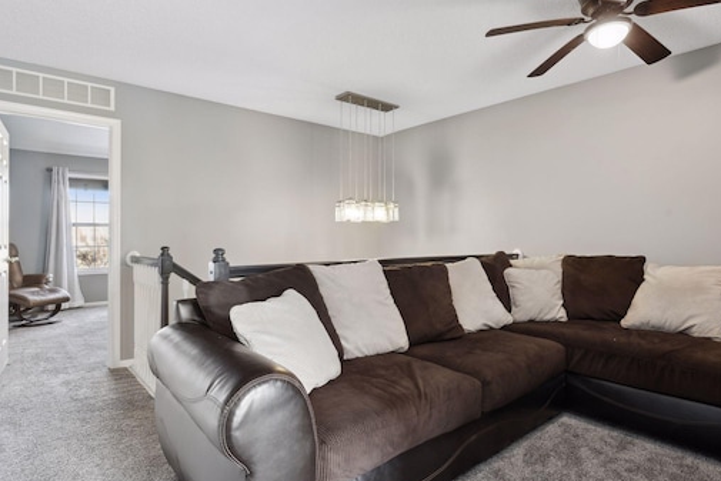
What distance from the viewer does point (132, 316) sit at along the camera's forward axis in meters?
3.70

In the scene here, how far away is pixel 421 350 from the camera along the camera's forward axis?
228 centimetres

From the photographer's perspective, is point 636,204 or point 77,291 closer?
point 636,204

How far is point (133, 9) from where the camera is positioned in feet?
8.23

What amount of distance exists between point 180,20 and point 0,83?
5.57ft

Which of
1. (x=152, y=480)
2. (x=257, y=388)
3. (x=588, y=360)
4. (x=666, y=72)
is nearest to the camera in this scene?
(x=257, y=388)

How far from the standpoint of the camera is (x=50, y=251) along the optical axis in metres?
6.71

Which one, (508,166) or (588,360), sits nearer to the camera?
(588,360)

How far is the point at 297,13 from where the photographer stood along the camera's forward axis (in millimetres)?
2514

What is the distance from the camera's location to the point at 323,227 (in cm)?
504

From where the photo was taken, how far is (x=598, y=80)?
3364mm

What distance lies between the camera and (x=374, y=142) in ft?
17.8

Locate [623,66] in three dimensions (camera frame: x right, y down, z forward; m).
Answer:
(2.11, -1.40, 3.14)

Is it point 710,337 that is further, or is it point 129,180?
point 129,180

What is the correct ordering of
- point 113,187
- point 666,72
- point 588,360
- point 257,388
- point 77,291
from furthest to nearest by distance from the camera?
point 77,291 > point 113,187 > point 666,72 > point 588,360 > point 257,388

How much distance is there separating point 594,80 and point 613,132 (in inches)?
19.4

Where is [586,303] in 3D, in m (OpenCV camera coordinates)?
(1.67, 0.46, 2.94)

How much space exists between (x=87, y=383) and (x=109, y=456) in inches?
54.3

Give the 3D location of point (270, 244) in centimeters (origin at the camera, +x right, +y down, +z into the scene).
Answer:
(-98, 4, 461)

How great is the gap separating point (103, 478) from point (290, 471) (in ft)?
4.29

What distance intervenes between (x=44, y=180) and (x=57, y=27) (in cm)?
503

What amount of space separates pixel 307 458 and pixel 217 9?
2458mm

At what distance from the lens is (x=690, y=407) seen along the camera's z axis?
6.67 ft
